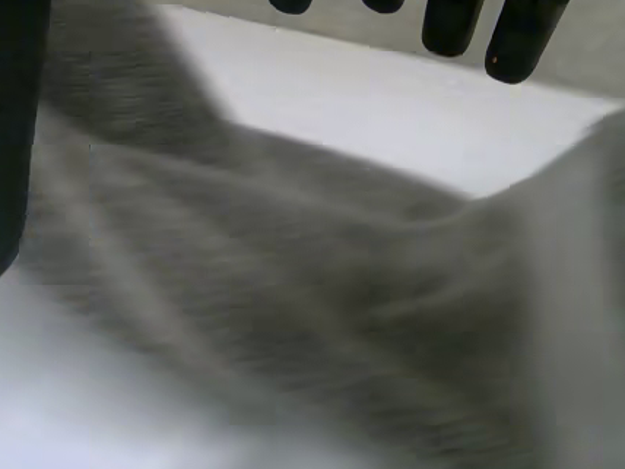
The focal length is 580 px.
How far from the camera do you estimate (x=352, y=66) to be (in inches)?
27.36

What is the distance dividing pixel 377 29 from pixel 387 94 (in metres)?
0.131

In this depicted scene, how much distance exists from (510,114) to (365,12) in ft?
0.791

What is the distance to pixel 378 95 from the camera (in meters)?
0.645

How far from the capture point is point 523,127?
580mm

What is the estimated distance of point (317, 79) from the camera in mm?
670

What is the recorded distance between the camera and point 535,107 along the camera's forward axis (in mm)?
615

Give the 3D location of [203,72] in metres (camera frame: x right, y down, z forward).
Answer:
(-0.131, -0.195, 0.678)

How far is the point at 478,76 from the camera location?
2.209 ft

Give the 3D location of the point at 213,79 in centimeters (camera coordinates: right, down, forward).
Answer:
(-11.7, -18.3, 66.9)

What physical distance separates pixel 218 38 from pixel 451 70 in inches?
11.86

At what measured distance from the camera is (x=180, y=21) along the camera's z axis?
31.05 inches

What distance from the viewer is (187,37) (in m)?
0.749
